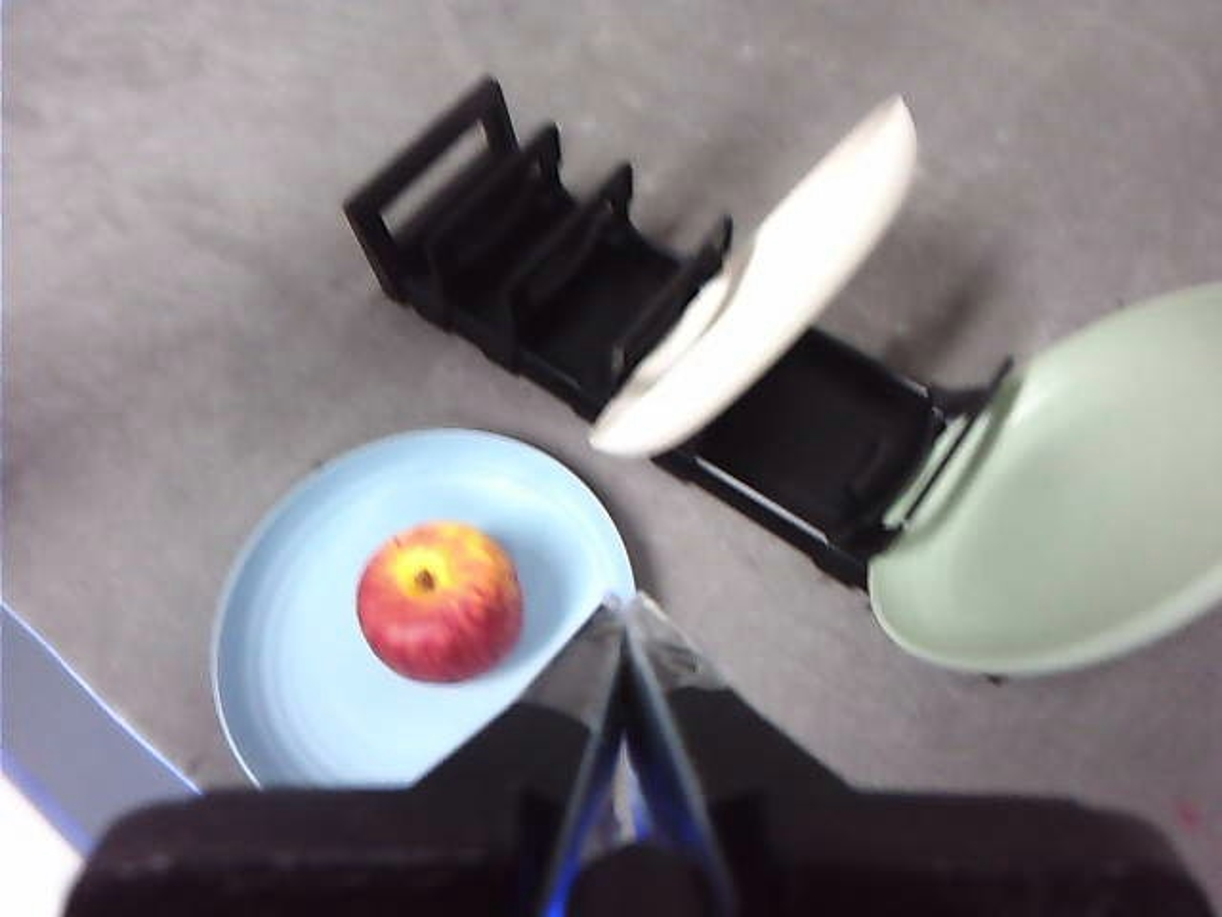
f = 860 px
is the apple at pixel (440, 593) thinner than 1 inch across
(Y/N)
N
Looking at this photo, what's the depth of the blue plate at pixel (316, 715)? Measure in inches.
Its depth is about 16.0 inches.
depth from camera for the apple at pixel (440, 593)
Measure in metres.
The apple at pixel (440, 593) sits about 0.367 metres away.
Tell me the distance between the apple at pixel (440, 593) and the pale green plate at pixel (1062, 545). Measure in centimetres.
Best guess: 26.0 centimetres.
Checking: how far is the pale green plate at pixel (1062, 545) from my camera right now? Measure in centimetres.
About 35.5 centimetres from the camera.
